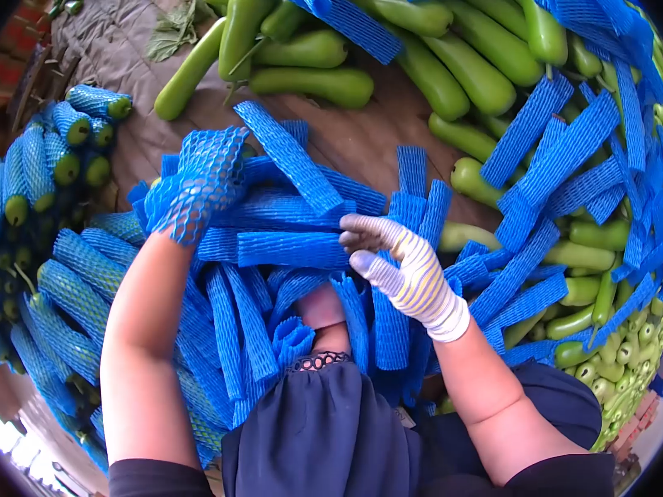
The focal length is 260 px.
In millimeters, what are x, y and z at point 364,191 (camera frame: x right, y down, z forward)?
(54, -92, 401)

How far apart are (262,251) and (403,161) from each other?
28.2cm

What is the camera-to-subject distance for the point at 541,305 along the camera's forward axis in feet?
1.204

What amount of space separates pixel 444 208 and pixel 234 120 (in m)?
0.401

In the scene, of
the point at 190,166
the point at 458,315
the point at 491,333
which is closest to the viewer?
the point at 458,315

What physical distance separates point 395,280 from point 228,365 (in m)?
0.278

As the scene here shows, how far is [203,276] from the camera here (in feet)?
1.382

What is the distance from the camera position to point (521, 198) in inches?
13.11

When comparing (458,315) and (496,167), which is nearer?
(458,315)

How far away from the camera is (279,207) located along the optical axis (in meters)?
0.366

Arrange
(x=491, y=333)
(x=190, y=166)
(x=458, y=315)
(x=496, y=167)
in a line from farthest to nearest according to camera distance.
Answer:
1. (x=491, y=333)
2. (x=496, y=167)
3. (x=190, y=166)
4. (x=458, y=315)

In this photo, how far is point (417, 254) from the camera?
22.4cm

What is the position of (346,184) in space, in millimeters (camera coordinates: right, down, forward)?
(24, -100, 391)

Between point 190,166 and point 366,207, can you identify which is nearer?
point 190,166

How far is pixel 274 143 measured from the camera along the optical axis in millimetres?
335

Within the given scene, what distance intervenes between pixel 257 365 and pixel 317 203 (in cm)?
24.2

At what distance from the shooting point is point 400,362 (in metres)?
0.367

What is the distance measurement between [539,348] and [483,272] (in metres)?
0.312

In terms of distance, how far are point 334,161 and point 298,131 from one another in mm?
82

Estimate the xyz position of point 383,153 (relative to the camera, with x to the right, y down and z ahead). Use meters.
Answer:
(0.093, -0.170, 0.428)

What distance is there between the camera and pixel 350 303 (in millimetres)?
353

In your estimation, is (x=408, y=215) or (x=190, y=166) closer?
(x=190, y=166)

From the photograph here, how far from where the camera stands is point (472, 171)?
39.3 centimetres
